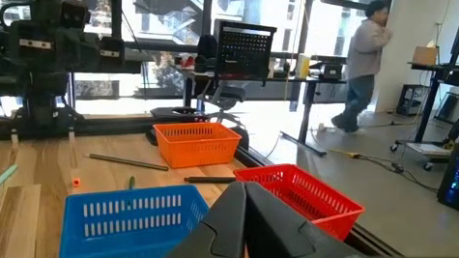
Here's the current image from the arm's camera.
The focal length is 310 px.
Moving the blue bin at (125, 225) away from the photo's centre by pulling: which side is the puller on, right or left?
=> left
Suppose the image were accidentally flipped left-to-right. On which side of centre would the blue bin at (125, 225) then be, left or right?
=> right
